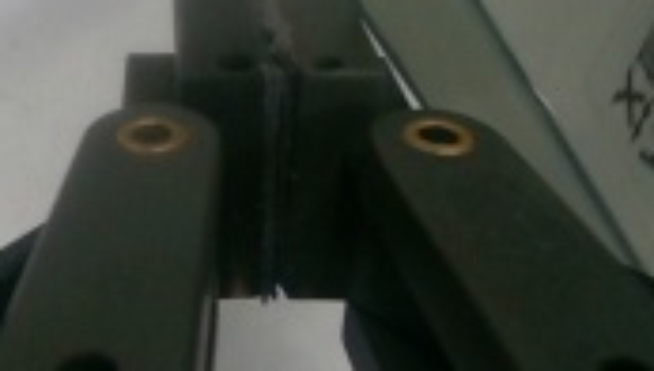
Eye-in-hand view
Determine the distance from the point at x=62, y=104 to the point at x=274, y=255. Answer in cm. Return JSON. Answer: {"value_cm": 5.1}
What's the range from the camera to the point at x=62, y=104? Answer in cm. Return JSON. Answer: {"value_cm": 12.4}
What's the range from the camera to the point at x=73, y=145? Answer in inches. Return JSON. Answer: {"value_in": 4.8}
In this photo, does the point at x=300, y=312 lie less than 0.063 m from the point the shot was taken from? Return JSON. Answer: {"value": false}
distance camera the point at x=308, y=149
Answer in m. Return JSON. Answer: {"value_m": 0.089}
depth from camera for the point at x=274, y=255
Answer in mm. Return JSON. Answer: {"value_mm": 93}
